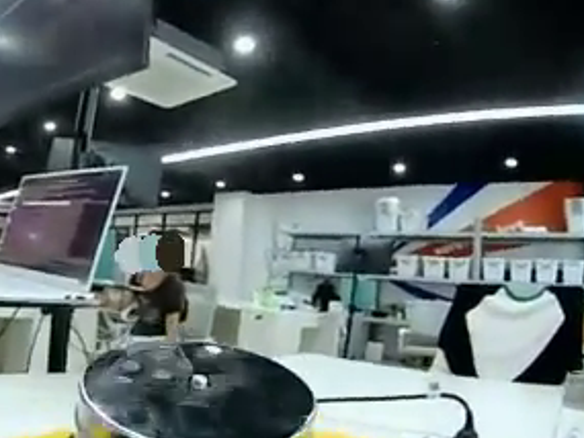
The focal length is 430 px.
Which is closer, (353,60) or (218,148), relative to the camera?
(353,60)

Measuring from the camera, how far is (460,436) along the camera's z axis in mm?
452

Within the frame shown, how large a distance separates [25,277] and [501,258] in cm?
479.8

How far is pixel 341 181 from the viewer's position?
18.884 ft

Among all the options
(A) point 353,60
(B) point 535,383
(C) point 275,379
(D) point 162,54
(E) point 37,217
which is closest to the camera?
(C) point 275,379

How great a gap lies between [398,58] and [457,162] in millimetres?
2324

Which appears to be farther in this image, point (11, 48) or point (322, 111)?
point (322, 111)

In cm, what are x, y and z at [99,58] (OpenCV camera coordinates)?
(-31.1, -27.9, 64.3)

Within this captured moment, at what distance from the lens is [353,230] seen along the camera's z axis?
5.643m

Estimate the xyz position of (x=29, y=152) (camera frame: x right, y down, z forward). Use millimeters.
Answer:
(-3155, -872, 4552)

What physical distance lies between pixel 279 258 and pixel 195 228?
1185mm

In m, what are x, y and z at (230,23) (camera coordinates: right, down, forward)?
(-0.413, -1.533, 3.122)

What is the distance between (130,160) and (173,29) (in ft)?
4.402

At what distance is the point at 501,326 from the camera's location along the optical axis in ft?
3.593

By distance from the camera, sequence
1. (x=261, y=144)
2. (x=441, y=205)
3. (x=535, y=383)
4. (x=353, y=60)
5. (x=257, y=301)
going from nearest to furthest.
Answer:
(x=535, y=383)
(x=353, y=60)
(x=257, y=301)
(x=261, y=144)
(x=441, y=205)

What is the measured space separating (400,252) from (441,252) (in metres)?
0.542

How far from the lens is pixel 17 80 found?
0.773 m

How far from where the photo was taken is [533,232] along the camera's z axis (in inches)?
173.01

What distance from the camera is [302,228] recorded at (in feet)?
18.845

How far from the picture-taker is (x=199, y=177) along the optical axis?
568.2 centimetres

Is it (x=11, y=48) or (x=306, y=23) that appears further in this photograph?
(x=306, y=23)

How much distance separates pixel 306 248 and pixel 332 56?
2791 mm

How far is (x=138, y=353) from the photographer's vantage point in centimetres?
10.4
